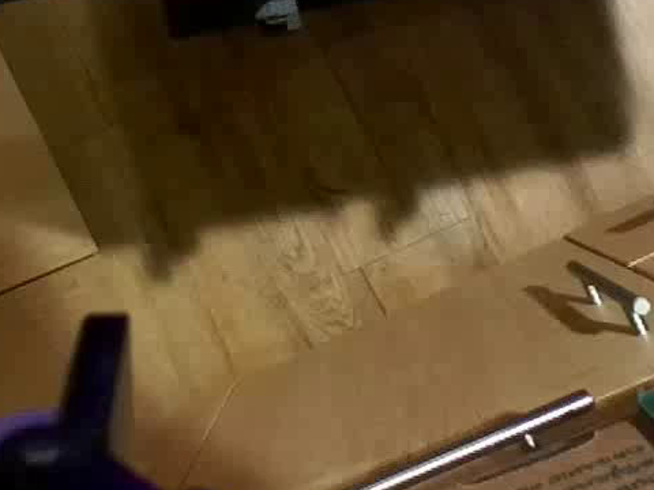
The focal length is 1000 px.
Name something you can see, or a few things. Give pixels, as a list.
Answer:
- handle (440, 464)

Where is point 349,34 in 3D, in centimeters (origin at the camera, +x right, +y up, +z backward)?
(2.6, 26.2, -125.3)

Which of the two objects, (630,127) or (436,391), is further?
(630,127)

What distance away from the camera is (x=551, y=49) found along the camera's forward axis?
4.085 feet

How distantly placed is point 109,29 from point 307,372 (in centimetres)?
51.3

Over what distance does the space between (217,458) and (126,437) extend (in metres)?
0.81

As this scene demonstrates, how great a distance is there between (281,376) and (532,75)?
1.558ft

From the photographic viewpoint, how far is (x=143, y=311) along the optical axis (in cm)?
127.9

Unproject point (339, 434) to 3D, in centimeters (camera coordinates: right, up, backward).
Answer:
(0.9, -15.0, -79.7)

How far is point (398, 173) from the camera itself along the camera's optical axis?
1264mm

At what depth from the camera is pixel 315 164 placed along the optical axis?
1.27 metres

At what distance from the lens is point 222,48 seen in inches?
49.60

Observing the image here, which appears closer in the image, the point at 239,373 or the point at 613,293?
the point at 613,293

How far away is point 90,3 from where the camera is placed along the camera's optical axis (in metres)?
1.26

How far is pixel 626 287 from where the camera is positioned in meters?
0.82

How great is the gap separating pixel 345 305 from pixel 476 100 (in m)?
0.30

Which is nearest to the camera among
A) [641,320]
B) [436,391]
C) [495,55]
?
[641,320]

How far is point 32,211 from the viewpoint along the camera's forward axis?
107.4cm
